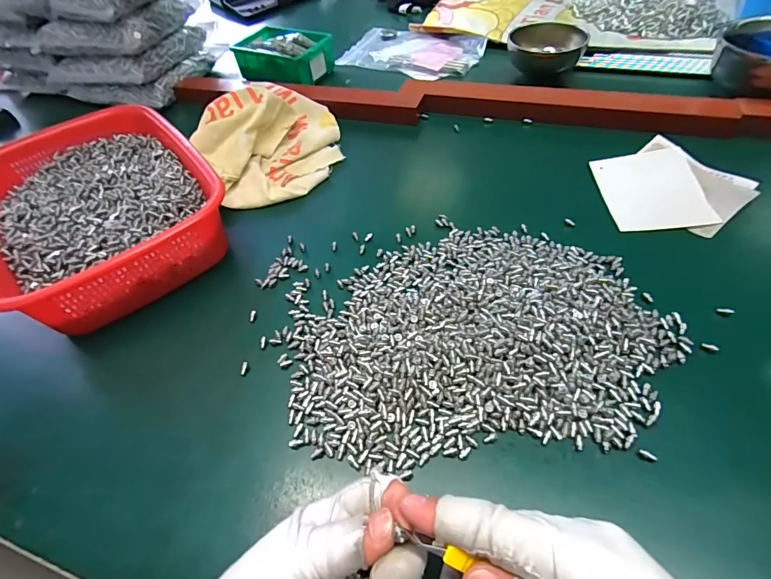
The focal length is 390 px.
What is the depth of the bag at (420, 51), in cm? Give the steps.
Opposite edges: (347, 50), (479, 61)
Actual size ≈ 22.7 cm
Apparent size = sqrt((479 - 347)^2 + (61 - 50)^2) = 132 px
Depth = focal length * actual size / apparent size = 390 * 22.7 / 132 = 67.1 cm
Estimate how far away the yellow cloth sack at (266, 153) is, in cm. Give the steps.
Opposite edges: (214, 170), (330, 112)
Actual size ≈ 16.3 cm
Apparent size = sqrt((330 - 214)^2 + (170 - 112)^2) = 130 px
Depth = focal length * actual size / apparent size = 390 * 16.3 / 130 = 48.9 cm
